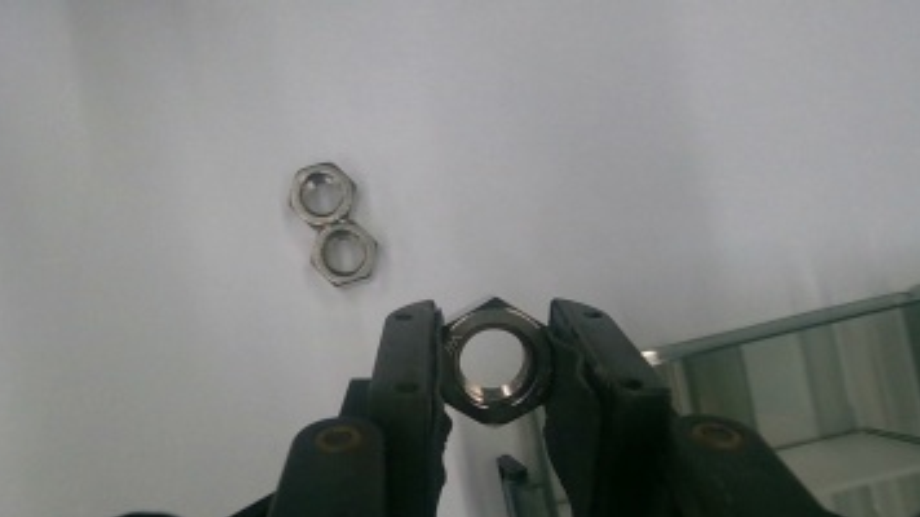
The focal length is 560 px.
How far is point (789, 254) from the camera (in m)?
0.203
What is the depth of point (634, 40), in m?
0.202
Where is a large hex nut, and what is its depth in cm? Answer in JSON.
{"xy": [342, 231], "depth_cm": 18.7}
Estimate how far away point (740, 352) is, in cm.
20.1
